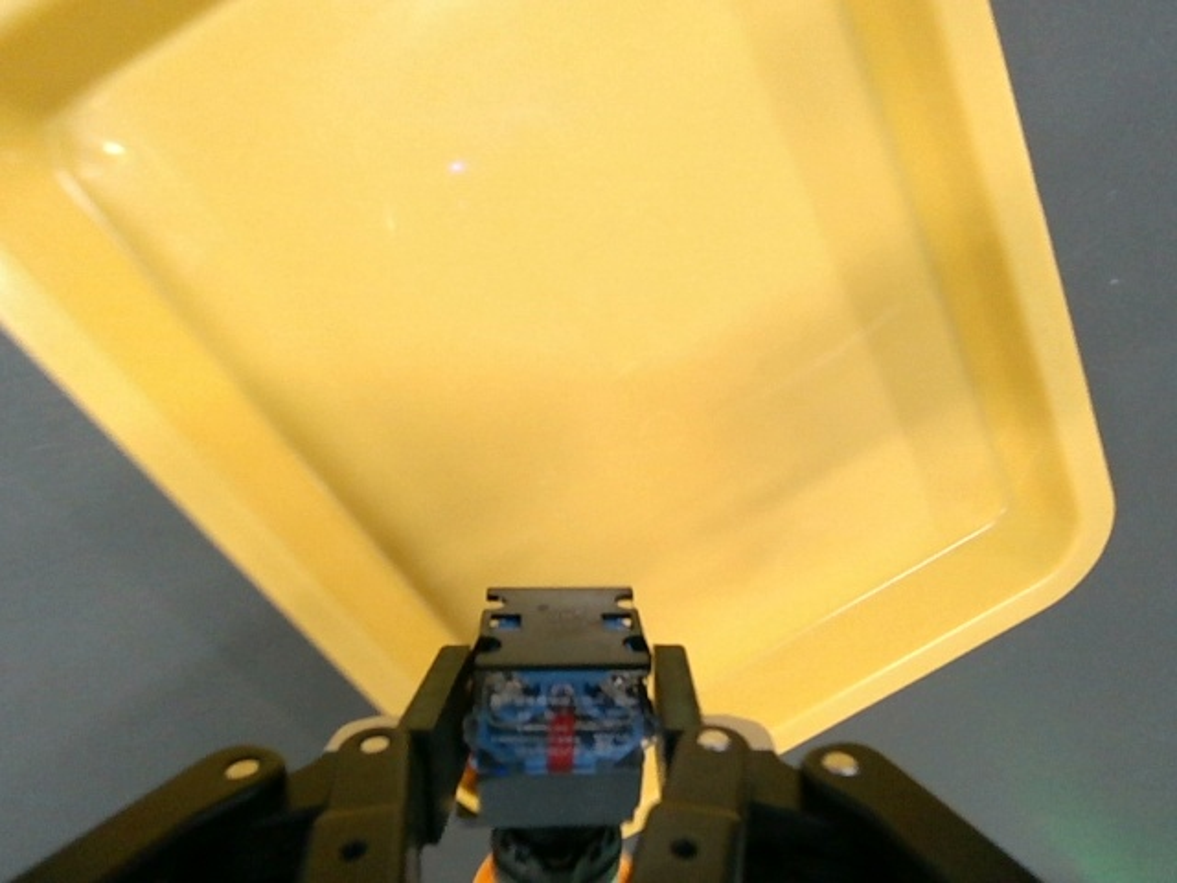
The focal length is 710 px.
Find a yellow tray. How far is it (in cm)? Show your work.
Pixel: (455, 298)
Endpoints: (50, 373), (1080, 373)
Size in pixels = 1080 - 50 = 1030 px
Physical size: about 31.4 cm
Distance from the camera = focal length * physical size / size in pixels = 710 * 31.4 / 1030 = 21.6 cm
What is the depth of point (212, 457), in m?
0.206
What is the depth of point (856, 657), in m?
0.285
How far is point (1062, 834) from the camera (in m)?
0.383
